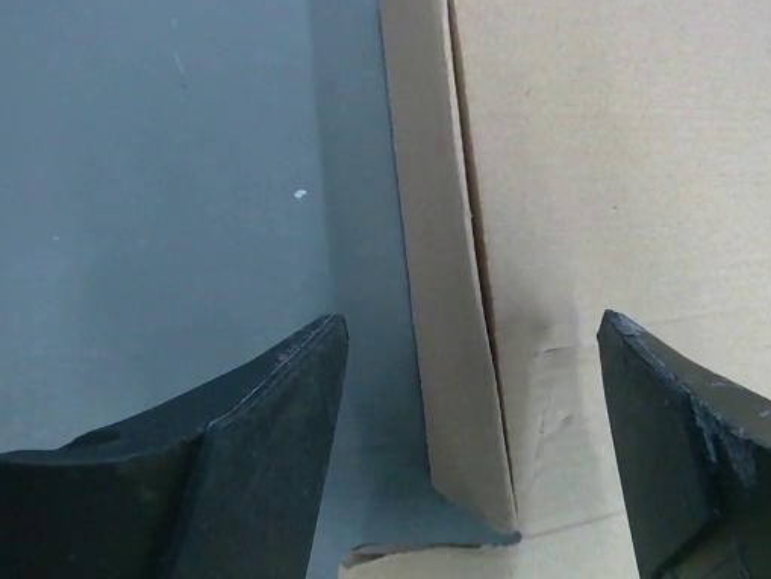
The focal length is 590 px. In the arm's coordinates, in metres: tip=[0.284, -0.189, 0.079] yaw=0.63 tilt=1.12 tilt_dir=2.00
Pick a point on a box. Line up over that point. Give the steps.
Box: pixel (673, 131)
Where the gripper would land: (400, 342)
Offset right in the image ≈ 0.071 m
Offset up in the image ≈ 0.066 m
Image right, in the arm's axes = (cos(yaw), sin(yaw)) = (cos(0.63), sin(0.63)) = (0.808, 0.589)
Image up, in the arm's axes = (-sin(yaw), cos(yaw)) = (-0.589, 0.808)
Move = offset right * image right + offset up * image up = 0.071 * (0.808, 0.589) + 0.066 * (-0.589, 0.808) = (0.018, 0.095) m
New position = tip + move = (0.284, -0.189) + (0.018, 0.095) = (0.302, -0.094) m
Distance to move = sqrt(0.018^2 + 0.095^2) = 0.097 m
Lined up before moving (within 0.02 m)? 0.097 >= 0.02, so no
